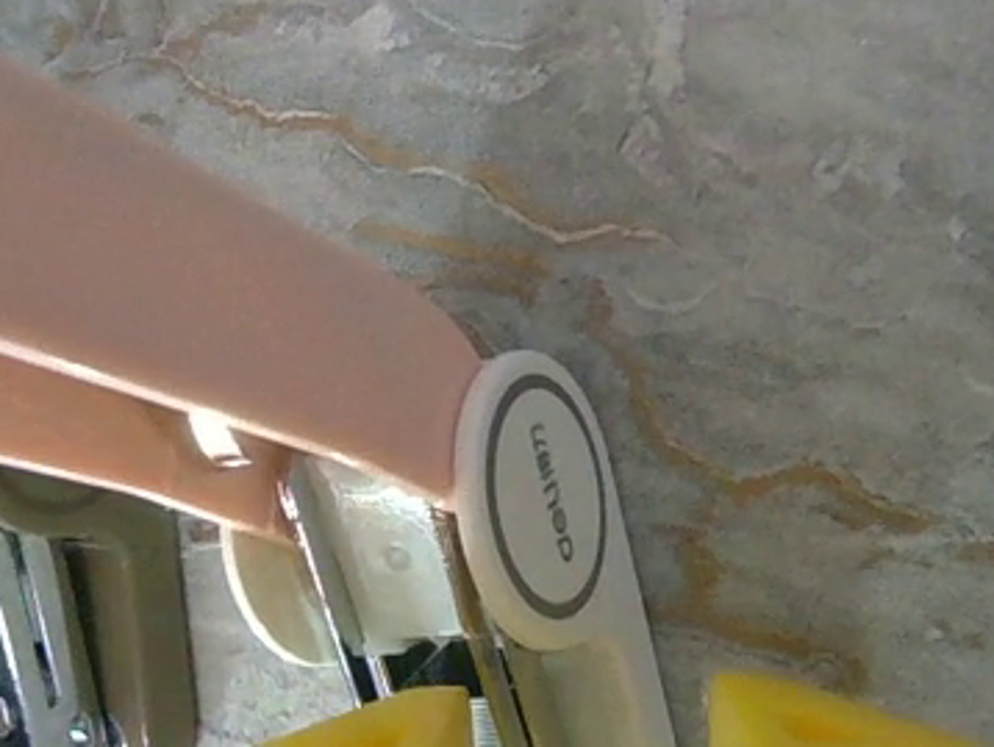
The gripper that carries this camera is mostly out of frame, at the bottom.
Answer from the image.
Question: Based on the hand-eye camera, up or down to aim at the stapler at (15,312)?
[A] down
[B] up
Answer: B

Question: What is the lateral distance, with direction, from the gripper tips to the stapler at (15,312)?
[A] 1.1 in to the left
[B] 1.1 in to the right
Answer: A

